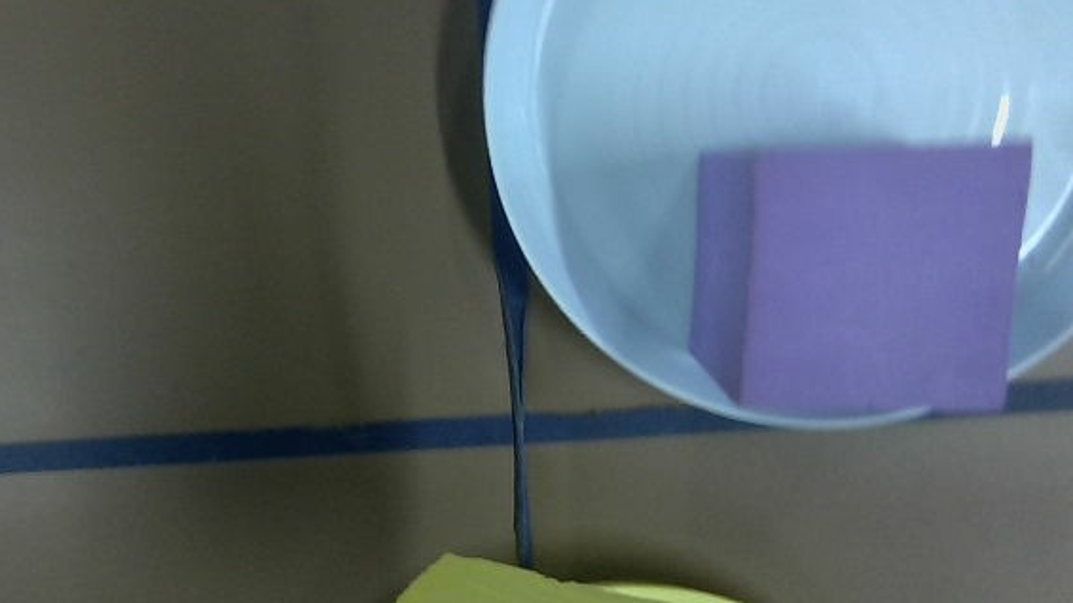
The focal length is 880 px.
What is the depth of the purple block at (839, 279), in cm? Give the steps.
Physical span ≈ 7.6 cm
Opposite edges: (696, 279), (1015, 279)
Span in pixels = 1015 − 696 = 319 px
Depth = focal length × physical span / span in pixels = 880 × 7.6 / 319 = 21.0 cm
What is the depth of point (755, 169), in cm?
19.6
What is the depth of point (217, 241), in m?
0.269
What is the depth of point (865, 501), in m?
0.271
